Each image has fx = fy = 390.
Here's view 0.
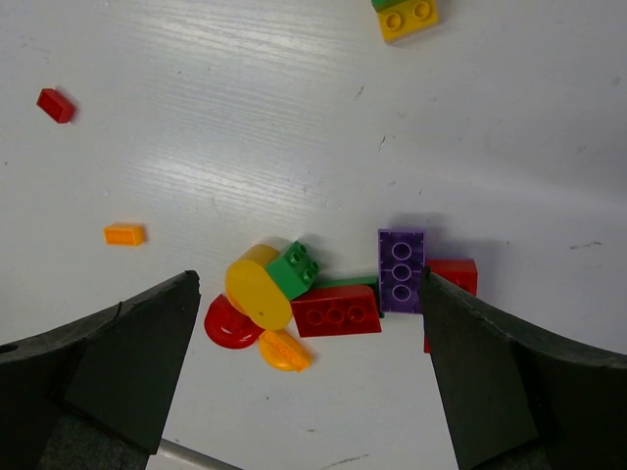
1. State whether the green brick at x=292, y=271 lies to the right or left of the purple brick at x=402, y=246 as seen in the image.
left
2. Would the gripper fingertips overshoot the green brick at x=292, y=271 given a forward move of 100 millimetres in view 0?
Yes.
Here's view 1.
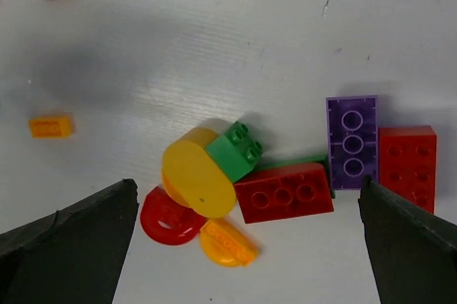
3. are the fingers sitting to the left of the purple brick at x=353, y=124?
Yes.
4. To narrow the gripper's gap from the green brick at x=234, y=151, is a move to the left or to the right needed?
left
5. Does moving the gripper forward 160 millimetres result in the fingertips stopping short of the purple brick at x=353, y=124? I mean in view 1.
No.
